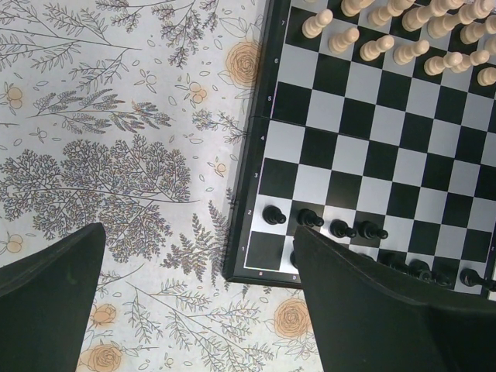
Query: I need the distance from the fingertips to the black chessman at <470, 277>. I need it in mm. Digits only.
Result: 319
Query: What advance is still needed to bring the fingertips level with the board at <383, 142> (mm)? Digits only.
Result: 144
Query: Tell me the sideways distance I'd have to cover to line up with the board at <383, 142>. I need it in mm. Digits only. Count right as positive.
Result: 163
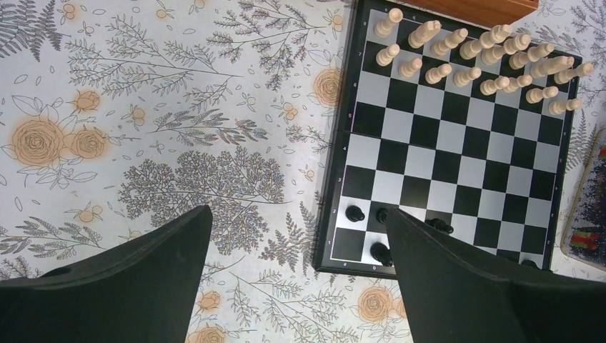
Query: I need the distance from the fingertips to the board at <446, 153>. I need it in mm. Digits only.
Result: 239
